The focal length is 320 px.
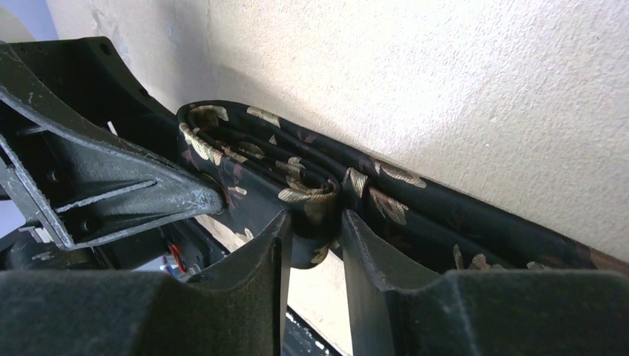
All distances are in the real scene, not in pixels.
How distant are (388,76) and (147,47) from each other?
0.224 m

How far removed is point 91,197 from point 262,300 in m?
0.136

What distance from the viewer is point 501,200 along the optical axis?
112 mm

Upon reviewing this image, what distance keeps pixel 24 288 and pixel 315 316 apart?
0.736 ft

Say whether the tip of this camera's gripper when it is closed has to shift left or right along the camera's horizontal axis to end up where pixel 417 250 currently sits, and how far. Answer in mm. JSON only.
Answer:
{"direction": "right", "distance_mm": 40}

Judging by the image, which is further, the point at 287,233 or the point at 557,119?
the point at 287,233

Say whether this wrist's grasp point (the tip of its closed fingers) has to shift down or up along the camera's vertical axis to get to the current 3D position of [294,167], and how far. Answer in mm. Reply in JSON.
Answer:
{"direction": "up", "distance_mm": 23}

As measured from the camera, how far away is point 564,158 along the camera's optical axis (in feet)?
0.311

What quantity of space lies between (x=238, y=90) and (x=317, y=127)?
6.6 cm

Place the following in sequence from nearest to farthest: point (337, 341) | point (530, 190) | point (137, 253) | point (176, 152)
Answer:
point (530, 190) → point (176, 152) → point (337, 341) → point (137, 253)

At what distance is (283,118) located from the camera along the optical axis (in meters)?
0.175

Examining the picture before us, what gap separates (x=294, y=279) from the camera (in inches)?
9.38

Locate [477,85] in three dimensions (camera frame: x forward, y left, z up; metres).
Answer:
(0.104, -0.051, 0.032)

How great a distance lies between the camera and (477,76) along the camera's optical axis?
0.337 ft

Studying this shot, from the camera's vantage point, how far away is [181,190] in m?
0.167

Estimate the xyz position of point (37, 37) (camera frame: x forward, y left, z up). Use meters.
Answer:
(0.432, 0.384, 0.198)

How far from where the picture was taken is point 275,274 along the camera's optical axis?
0.312ft

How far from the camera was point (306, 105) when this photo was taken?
16.0cm

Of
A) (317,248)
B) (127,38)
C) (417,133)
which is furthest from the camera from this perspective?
(127,38)

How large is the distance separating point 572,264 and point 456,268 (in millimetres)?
35

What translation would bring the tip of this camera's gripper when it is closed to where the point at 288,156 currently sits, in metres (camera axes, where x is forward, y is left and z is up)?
(0.013, 0.014, 0.029)

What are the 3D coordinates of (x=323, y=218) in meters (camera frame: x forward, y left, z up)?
(0.142, -0.001, -0.015)

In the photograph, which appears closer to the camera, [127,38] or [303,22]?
[303,22]

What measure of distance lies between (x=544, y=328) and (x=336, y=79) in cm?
12.7

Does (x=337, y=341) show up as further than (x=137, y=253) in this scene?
No

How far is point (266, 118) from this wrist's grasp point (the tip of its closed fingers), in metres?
0.062

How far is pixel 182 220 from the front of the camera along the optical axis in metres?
0.356
